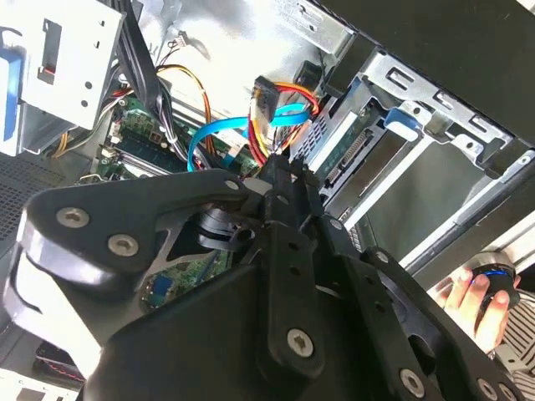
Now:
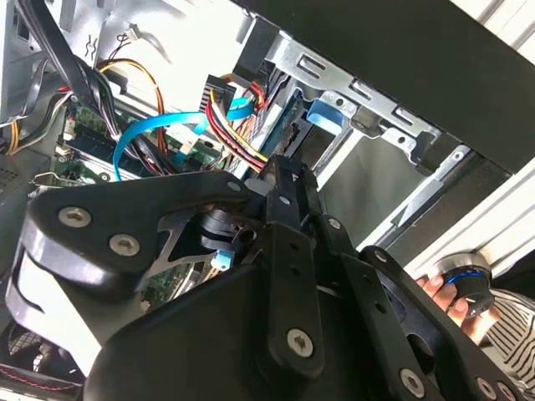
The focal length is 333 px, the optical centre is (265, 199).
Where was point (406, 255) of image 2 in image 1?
[466, 252]
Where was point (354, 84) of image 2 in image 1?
[437, 95]
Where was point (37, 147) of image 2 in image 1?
[80, 150]
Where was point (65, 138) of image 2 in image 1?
[113, 141]
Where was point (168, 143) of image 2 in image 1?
[216, 145]
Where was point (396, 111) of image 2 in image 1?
[473, 119]
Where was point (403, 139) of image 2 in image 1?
[471, 144]
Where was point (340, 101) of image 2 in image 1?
[417, 110]
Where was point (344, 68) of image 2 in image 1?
[431, 81]
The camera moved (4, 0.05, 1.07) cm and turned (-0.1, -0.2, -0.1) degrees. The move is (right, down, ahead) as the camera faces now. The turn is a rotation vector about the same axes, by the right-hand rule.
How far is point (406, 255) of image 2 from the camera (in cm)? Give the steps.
Same point in image 1: (466, 252)
Lens distortion: small
Corrected for the turn = (466, 252) rotated by (0.1, 0.2, 0.1) degrees = (467, 252)
Parallax in x = 467 - 406 = 61 px
Pixels from centre = 467 - 265 = 202 px
Depth = (focal length * move right - pixels from centre * move ahead) / parallax = (333 * 4 - 202 * 1.07) / 61 = (1332 - 216.14) / 61 = 1115.86 / 61 = 18.3 cm
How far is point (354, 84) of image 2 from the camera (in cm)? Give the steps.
Same point in image 1: (437, 95)
Lens distortion: small
Corrected for the turn = (437, 95) rotated by (0.1, 0.2, 0.1) degrees = (439, 94)
Parallax in x = 439 - 354 = 85 px
Pixels from centre = 439 - 265 = 174 px
Depth = (focal length * move right - pixels from centre * move ahead) / parallax = (333 * 4 - 174 * 1.07) / 85 = (1332 - 186.18) / 85 = 1145.82 / 85 = 13.5 cm
